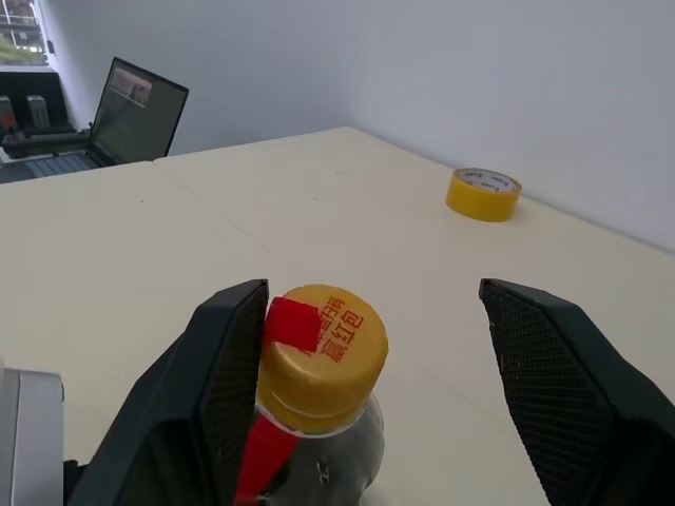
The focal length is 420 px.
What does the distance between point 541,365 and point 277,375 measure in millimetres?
54

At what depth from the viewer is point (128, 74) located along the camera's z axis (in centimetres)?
87.2

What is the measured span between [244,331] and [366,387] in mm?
35

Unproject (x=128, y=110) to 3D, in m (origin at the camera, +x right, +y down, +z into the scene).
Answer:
(-0.434, -0.303, 0.882)

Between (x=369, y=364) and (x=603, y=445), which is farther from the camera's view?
(x=369, y=364)

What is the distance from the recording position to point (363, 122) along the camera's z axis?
84.2cm

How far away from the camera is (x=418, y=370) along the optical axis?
0.31 m

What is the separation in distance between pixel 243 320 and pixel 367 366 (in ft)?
0.10

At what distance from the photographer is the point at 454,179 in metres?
0.58

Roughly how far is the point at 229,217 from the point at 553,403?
448 millimetres

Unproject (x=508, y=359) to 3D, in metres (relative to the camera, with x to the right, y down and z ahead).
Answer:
(0.038, 0.023, 0.089)

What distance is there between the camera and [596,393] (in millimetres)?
62

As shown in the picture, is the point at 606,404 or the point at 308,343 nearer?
the point at 606,404

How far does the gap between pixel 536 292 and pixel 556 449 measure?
0.101ft

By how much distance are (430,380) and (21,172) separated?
89.4 centimetres

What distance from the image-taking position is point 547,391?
7.3 centimetres

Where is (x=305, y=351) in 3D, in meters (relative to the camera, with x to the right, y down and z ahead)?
(-0.006, 0.022, 0.092)

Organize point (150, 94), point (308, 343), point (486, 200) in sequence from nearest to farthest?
point (308, 343) → point (486, 200) → point (150, 94)

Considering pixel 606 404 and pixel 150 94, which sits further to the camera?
pixel 150 94

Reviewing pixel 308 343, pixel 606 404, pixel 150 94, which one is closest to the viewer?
pixel 606 404

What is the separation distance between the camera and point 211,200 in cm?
52.0

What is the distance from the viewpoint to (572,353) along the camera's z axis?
68 millimetres

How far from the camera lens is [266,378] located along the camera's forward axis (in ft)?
0.32
